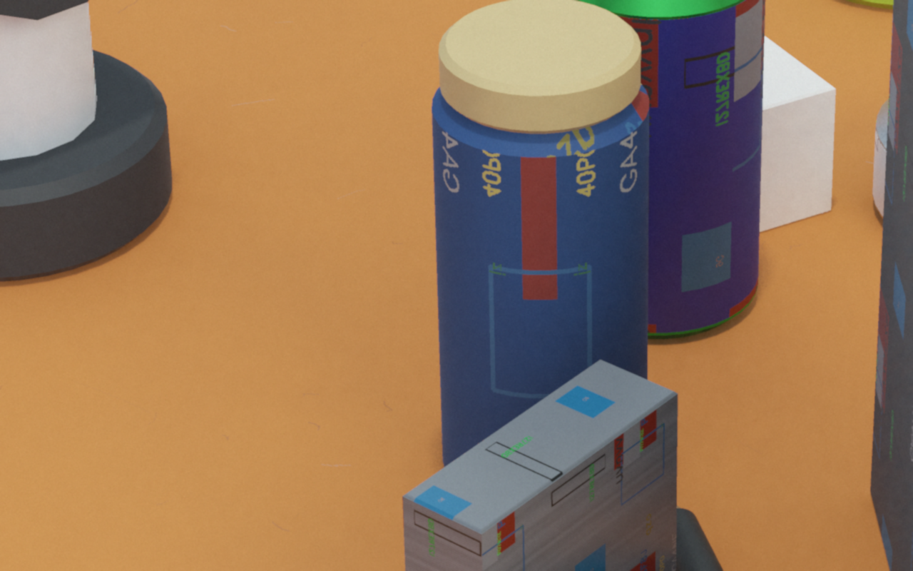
Is the spot at pixel (590, 478) farther from the camera than the spot at pixel (303, 417)?
No
Could you estimate how far the jar at pixel (536, 208) is from the camera in m? Leave out the unit.
0.972
Checking: how far is the spot at pixel (852, 442) from my camera right now in m? Leave out the unit.
1.066
Measure the straight-line distance from the spot at pixel (429, 216) to the jar at pixel (536, 208). I need it in m. Leave out the unit.
0.217
depth of the spot at pixel (442, 102)
I need it in m. Leave out the unit.
0.985
Say the depth of the spot at pixel (429, 216). I need it in m. Leave out the unit.
1.186
